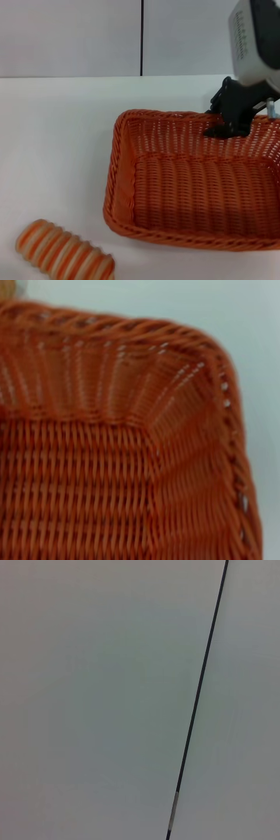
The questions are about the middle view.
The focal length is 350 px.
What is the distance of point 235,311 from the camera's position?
351 mm

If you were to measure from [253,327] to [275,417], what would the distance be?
95mm

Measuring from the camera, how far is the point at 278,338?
0.343 m

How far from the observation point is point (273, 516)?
27.4 cm

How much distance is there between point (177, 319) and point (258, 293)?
0.093 meters

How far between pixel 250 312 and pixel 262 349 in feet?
0.142

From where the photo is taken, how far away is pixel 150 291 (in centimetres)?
35.1

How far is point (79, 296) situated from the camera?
341mm

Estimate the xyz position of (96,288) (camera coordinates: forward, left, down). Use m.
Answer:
(0.347, 0.043, -0.128)

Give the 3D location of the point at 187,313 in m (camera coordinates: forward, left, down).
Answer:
(0.345, -0.046, -0.104)

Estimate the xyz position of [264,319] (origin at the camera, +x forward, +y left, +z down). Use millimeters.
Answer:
(350, -122, -99)

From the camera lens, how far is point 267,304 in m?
0.358

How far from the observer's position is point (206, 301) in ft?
1.155

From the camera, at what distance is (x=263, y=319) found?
35.0cm

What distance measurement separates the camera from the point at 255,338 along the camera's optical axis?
1.119ft

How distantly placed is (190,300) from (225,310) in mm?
35
